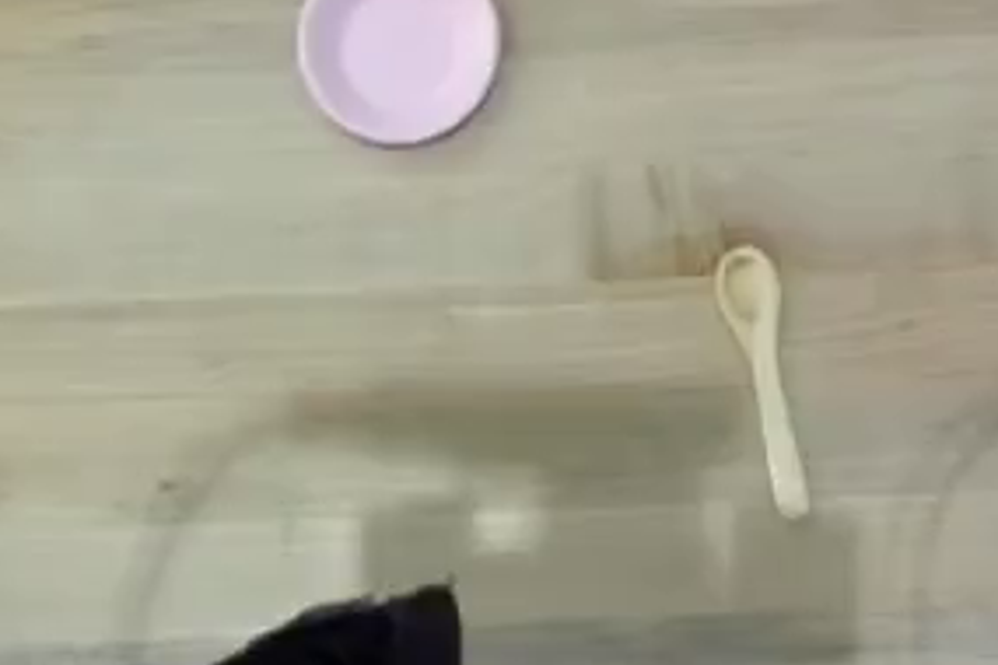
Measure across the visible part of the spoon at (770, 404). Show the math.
Actual size ≈ 11.1 cm
Opposite edges: (739, 246), (793, 518)
Size in pixels = √((793 − 739)² + (518 − 246)²) = 277 px
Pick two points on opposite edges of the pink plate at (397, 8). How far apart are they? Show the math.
Actual size ≈ 7.8 cm
Opposite edges: (299, 43), (499, 43)
Size in pixels = 499 − 299 = 200 px
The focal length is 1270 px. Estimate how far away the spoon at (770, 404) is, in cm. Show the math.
Distance = focal length × actual size / size in pixels = 1270 × 11.1 / 277 = 50.9 cm
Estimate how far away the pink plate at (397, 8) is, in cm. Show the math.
Distance = focal length × actual size / size in pixels = 1270 × 7.8 / 200 = 49.5 cm
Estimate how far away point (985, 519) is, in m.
0.517
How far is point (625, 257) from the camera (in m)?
0.514
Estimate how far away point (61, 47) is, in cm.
51.3
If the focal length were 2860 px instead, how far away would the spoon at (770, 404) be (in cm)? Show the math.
Distance = focal length × actual size / size in pixels = 2860 × 11.1 / 277 = 114.6 cm
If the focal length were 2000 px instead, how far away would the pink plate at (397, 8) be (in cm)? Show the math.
Distance = focal length × actual size / size in pixels = 2000 × 7.8 / 200 = 78.0 cm
